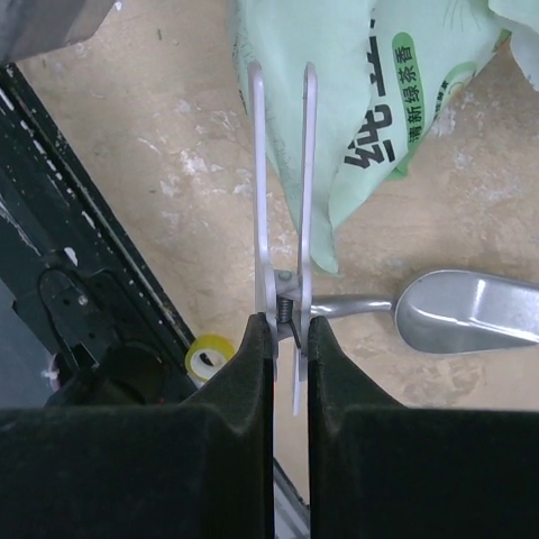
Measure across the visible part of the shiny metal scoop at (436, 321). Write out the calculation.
Actual span ~ 7.2 cm
Edges: (436, 271), (436, 353)
Span in the image = 353 - 271 = 82 px
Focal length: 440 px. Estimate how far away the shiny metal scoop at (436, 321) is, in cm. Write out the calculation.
Distance = focal length * actual span / span in the image = 440 * 7.2 / 82 = 38.6 cm
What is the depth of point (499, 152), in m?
0.35
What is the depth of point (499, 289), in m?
0.38
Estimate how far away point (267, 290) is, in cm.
14.1
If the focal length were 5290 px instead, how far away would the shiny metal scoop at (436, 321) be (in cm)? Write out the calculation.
Distance = focal length * actual span / span in the image = 5290 * 7.2 / 82 = 464.5 cm
